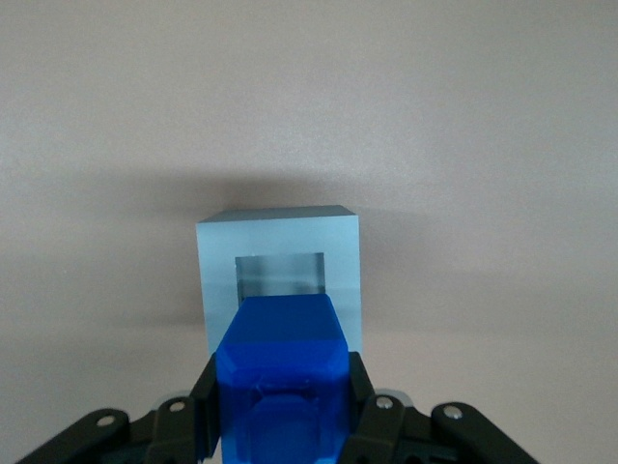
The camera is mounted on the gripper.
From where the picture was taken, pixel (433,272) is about 29.4 cm away.
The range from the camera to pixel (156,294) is 28.6 cm.
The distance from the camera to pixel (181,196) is 27.9 cm.
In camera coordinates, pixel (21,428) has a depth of 29.3 cm.
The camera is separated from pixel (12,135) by 26.8 cm.
